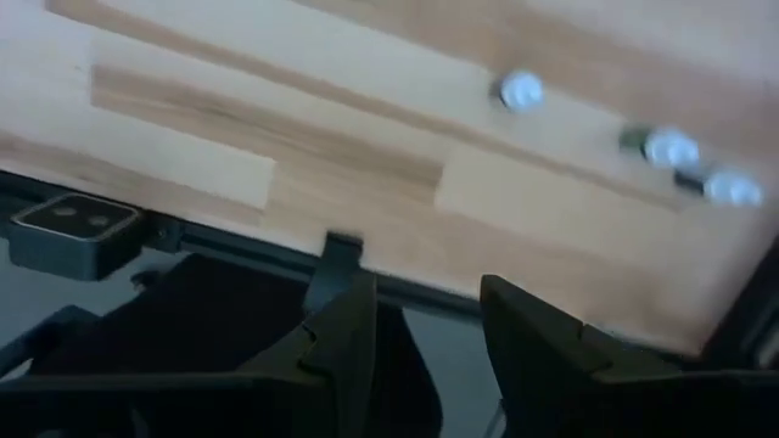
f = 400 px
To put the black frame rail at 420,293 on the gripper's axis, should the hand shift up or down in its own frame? down
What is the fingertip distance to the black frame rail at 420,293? 16.7 cm
